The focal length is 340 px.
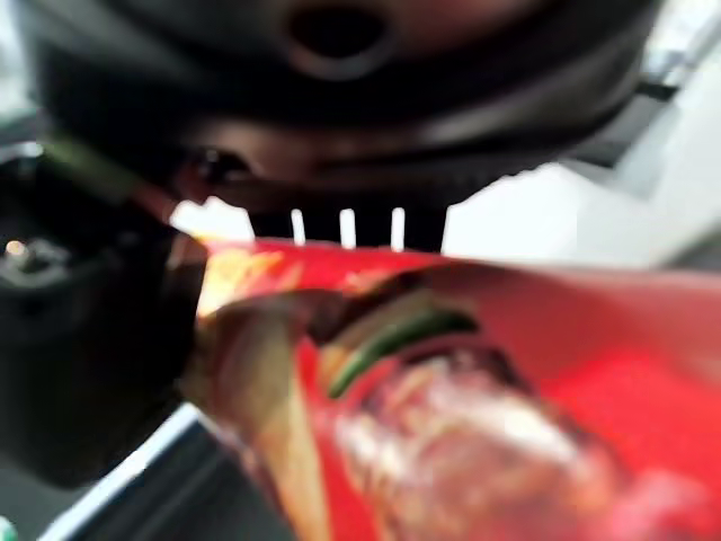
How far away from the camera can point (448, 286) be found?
0.061 metres

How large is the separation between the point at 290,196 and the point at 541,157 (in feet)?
0.175

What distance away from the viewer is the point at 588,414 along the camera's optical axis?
1.73 inches

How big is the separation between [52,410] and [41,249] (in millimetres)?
33

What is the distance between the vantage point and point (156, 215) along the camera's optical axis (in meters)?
0.072

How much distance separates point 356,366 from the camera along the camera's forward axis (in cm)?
6.1

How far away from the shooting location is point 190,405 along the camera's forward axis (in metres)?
0.089

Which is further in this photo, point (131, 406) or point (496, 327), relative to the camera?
point (131, 406)

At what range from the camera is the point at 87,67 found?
0.176 feet

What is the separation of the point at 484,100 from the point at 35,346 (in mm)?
88

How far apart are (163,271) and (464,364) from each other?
0.064 meters

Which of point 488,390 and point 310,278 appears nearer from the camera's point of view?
point 488,390

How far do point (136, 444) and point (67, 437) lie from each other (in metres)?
0.018

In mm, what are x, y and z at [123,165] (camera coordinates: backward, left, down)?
(-68, 47, -23)

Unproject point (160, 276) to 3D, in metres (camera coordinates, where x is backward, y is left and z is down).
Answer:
(-0.074, 0.043, -0.001)

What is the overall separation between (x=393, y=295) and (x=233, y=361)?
0.039 m

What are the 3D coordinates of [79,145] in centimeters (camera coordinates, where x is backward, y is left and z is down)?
(-6.6, 5.4, -2.6)

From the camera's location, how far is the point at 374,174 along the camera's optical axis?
0.068 meters

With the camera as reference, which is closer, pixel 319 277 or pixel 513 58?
pixel 513 58

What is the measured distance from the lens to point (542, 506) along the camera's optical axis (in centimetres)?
4.2

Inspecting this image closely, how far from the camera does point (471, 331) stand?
56 millimetres
